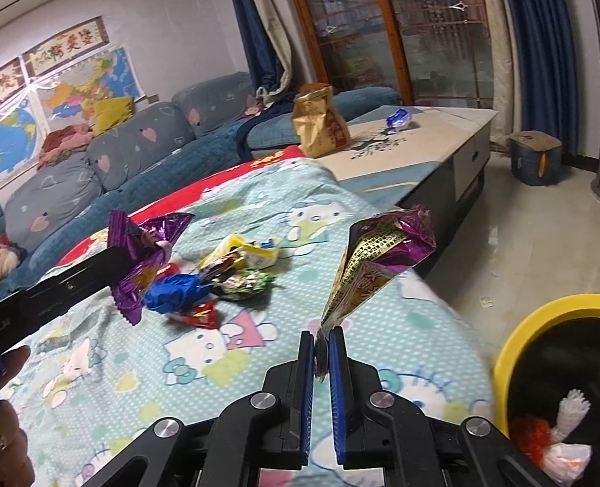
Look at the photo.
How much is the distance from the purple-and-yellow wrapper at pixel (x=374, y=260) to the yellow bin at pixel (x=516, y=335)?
9 inches.
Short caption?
Gripper picking up candy wrappers
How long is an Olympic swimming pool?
An Olympic swimming pool is 50 metres long.
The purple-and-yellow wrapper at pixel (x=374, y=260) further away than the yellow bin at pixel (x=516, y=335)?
No.
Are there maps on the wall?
Yes, on the left
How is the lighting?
Fairly bright indoor light
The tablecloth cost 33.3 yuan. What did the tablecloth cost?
The tablecloth cost 33.3 yuan.
